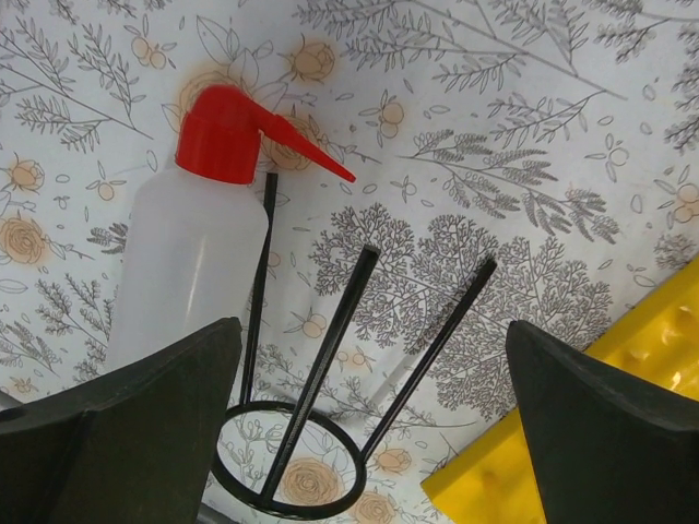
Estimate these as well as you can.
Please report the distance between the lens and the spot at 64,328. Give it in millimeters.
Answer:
about 292 millimeters
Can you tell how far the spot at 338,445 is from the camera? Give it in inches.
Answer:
about 10.9 inches
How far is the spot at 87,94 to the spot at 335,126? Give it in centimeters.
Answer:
about 13.1 centimeters
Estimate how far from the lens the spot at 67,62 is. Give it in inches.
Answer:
about 9.7 inches
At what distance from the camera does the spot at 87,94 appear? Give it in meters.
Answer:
about 0.249 meters
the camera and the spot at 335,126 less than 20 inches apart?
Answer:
yes
